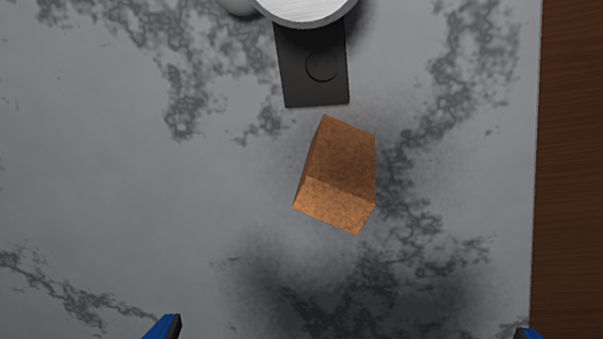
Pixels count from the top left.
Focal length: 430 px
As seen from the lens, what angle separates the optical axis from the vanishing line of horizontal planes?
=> 61°
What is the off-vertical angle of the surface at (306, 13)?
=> 90°
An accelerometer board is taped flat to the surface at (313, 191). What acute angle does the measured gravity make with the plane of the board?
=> 90°
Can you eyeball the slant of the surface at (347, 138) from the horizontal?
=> 90°
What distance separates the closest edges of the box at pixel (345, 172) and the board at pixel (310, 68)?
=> 11 mm
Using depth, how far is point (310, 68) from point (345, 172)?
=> 96 mm
